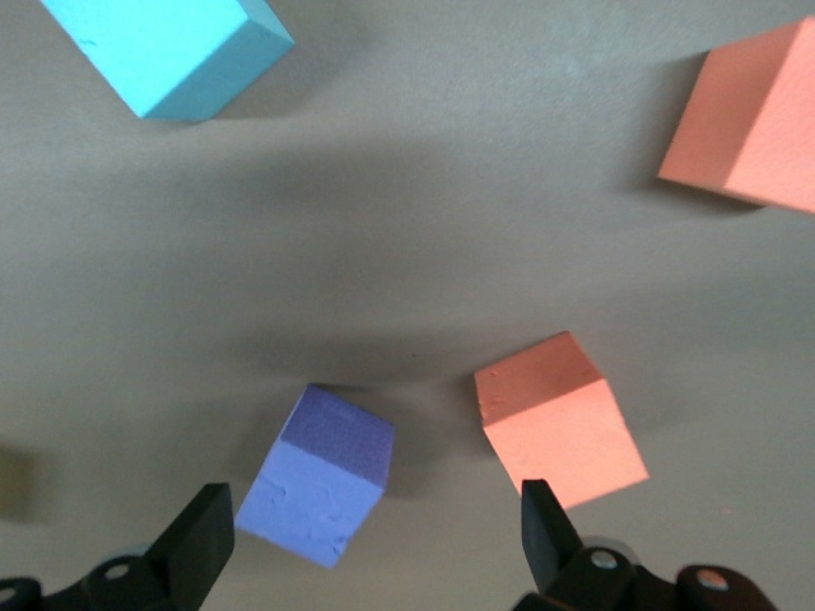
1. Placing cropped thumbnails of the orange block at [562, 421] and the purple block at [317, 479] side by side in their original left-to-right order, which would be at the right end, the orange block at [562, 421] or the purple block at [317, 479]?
The orange block
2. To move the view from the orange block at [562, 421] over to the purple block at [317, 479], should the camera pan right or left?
Left
